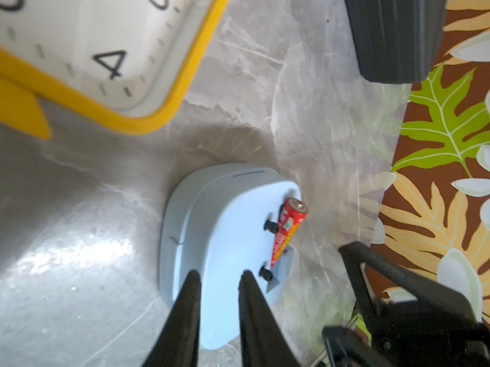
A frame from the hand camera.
How far should the hand move laterally to line up with the red battery at <286, 231>? (in centimetres)
right: 4
How far should I advance the hand so its fingertips are level with the red battery at <286, 231>? (in centimetres)
5
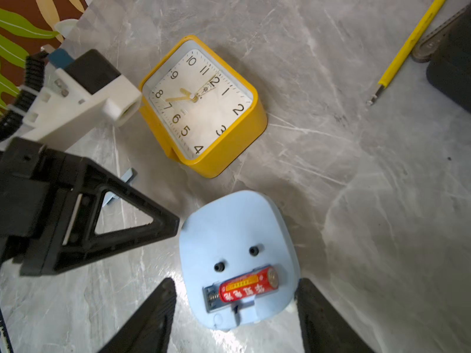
How far should I advance the hand so its fingertips are level with the blue alarm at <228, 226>? (in centimetres)
6
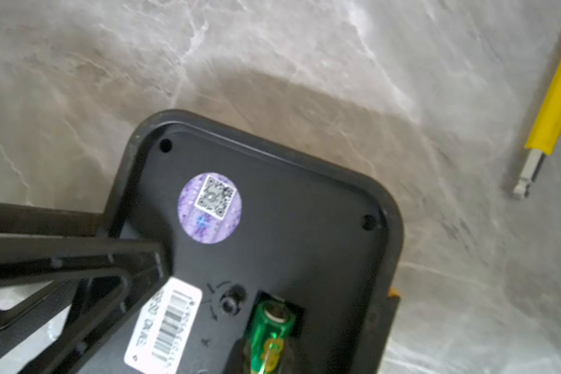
How far should I advance the hand so its fingertips are level with the green battery at <271, 324>? (in centimetres)
1
